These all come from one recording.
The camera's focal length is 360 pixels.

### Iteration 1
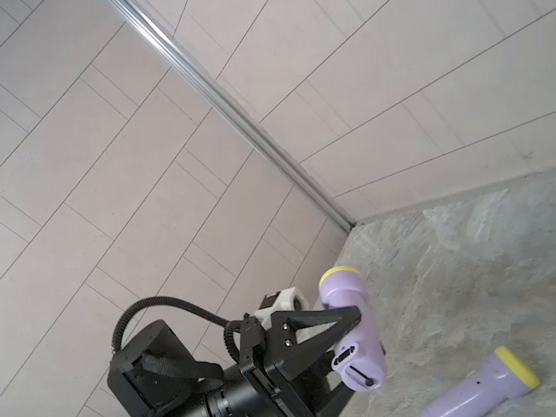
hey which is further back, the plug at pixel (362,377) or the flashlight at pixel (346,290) The flashlight.
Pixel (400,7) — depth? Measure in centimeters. 54.5 cm.
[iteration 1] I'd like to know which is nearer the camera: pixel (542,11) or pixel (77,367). Pixel (542,11).
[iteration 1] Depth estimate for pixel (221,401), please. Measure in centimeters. 30.8 cm.

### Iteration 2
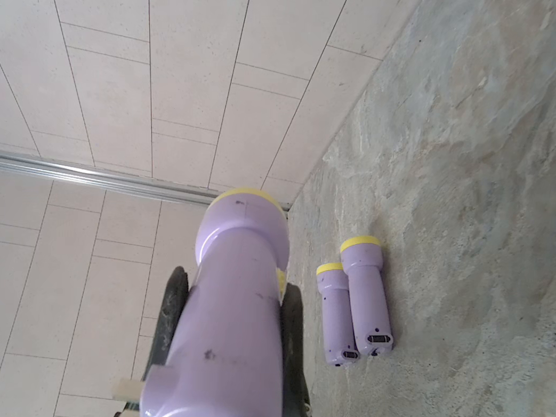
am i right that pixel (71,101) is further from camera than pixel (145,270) No.
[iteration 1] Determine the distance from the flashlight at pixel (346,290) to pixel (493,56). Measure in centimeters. 37.5 cm.
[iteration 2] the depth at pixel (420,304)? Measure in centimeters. 36.7 cm.
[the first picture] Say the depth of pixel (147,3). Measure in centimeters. 74.5 cm.
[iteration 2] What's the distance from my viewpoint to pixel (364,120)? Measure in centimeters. 56.3 cm.
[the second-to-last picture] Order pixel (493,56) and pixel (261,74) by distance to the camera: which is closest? Pixel (493,56).
